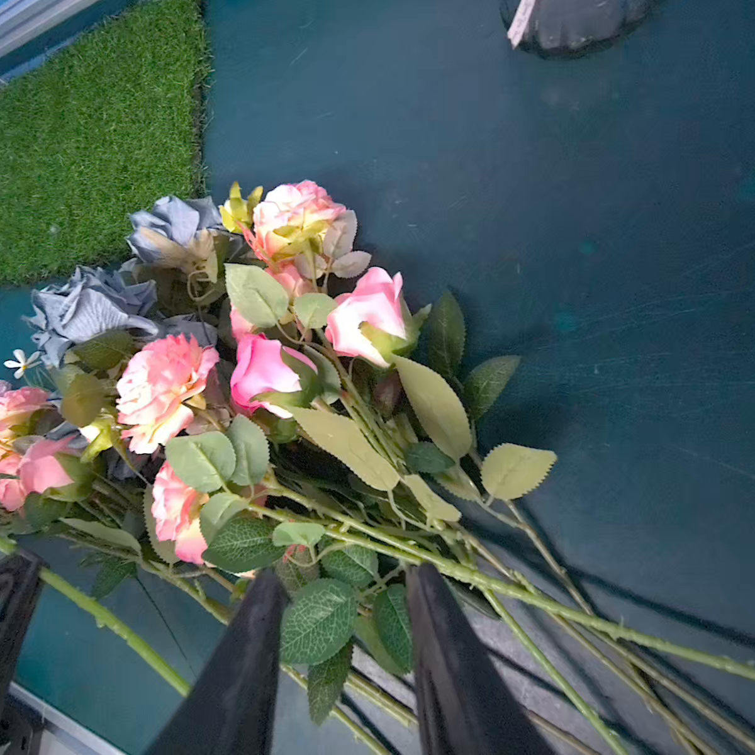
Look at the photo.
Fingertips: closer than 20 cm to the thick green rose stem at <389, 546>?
Yes

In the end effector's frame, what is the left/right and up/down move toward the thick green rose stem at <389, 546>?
Right by 2.5 cm; down by 11.4 cm

